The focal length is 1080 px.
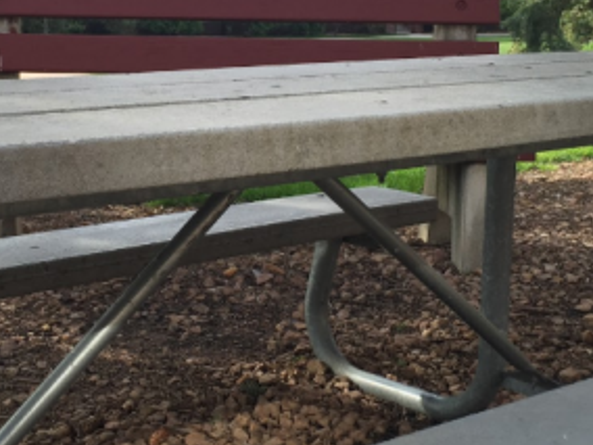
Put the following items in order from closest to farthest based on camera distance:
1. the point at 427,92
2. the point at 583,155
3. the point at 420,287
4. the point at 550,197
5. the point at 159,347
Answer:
the point at 427,92
the point at 159,347
the point at 420,287
the point at 550,197
the point at 583,155

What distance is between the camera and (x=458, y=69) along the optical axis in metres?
2.48

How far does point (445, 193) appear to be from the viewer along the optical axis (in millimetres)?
4414

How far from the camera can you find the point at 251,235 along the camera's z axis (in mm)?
2977

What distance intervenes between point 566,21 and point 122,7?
508cm

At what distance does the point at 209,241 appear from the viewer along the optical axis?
2883mm

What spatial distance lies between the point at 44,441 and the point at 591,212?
3363 mm

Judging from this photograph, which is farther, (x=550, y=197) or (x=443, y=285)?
(x=550, y=197)

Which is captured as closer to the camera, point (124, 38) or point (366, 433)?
point (366, 433)

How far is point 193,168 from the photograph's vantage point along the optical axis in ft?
4.44

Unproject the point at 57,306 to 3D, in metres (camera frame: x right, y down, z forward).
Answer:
(-0.86, 0.30, 3.86)

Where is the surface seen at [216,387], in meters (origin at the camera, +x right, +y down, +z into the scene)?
(-0.23, 0.47, 3.12)

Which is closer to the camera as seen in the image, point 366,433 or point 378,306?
point 366,433

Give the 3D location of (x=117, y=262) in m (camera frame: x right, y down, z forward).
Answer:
(-0.45, 0.10, 2.69)

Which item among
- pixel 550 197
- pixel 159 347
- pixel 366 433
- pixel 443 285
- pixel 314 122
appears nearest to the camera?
pixel 314 122

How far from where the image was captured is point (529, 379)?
2.75 meters

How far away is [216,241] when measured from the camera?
114 inches

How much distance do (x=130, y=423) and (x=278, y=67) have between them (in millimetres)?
1030

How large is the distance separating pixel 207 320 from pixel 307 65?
1340mm

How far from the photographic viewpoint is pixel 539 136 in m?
1.77

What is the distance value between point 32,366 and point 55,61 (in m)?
1.60

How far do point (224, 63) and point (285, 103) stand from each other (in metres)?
3.00

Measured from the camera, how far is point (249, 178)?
1462mm
